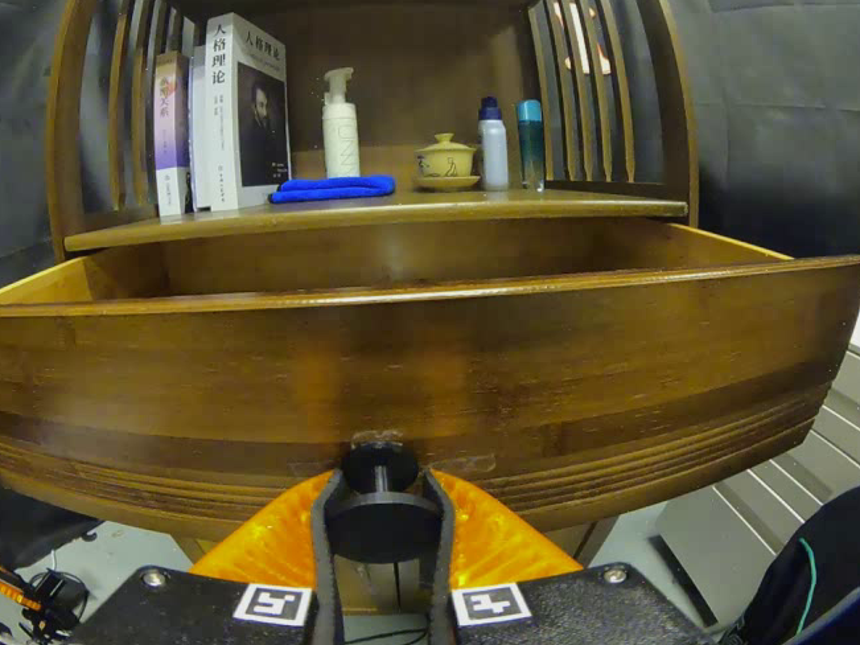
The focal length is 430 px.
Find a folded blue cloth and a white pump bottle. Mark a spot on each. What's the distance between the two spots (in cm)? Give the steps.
Folded blue cloth: at (332, 188), depth ≈ 48.1 cm
White pump bottle: at (341, 126), depth ≈ 50.2 cm
Difference across the image ≈ 10.2 cm
Depth difference = 50.2 − 48.1 = 2.1 cm
Total distance = √(difference across the image² + depth difference²) = √(10.2² + 2.1²) = 10.4 cm
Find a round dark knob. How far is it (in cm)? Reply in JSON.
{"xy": [381, 516], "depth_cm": 10.8}
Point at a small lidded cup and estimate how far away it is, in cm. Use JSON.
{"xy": [447, 163], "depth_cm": 49.9}
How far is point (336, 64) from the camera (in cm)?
57.0
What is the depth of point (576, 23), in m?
0.410
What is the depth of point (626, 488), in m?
0.155
